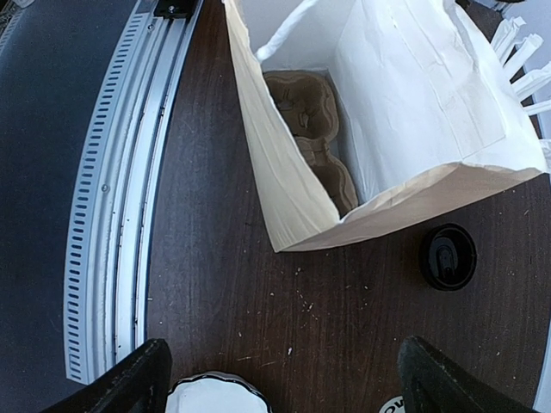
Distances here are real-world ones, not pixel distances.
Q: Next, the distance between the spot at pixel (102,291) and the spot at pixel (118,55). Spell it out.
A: Thirty-six centimetres
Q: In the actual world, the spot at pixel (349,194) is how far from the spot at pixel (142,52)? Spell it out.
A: Thirty-seven centimetres
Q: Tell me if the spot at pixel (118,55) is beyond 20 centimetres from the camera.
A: Yep
